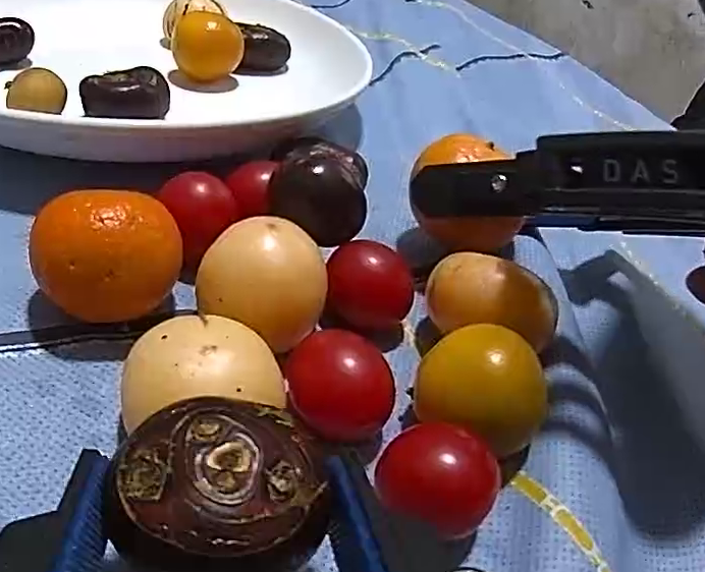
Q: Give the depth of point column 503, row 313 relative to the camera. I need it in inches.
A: 7.2 inches
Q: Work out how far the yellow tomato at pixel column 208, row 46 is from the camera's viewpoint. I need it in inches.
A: 11.7 inches
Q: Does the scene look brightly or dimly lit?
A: It is brightly lit, with strong light casting dark shadows on the cloth.
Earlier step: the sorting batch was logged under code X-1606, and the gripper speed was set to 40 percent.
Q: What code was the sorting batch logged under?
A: X-1606
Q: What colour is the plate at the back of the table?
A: The plate is white.
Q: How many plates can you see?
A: Just one.
